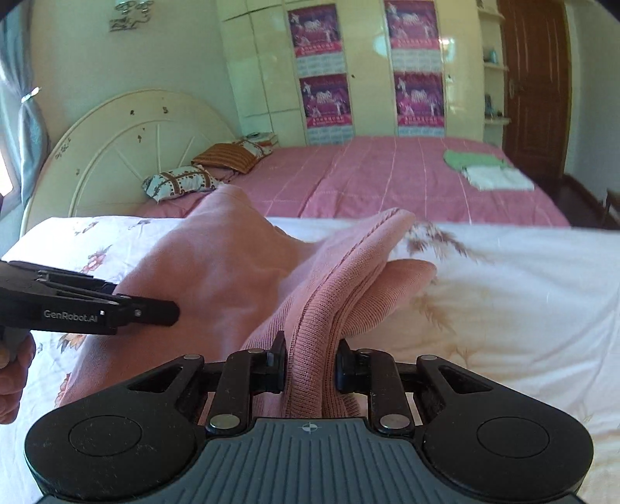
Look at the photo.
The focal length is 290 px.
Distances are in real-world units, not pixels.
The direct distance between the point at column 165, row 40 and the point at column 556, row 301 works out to two hundred twenty-five centimetres.
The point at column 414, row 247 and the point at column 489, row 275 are ten centimetres apart.
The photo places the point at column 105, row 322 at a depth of fifteen centimetres.
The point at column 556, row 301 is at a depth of twenty-two centimetres.
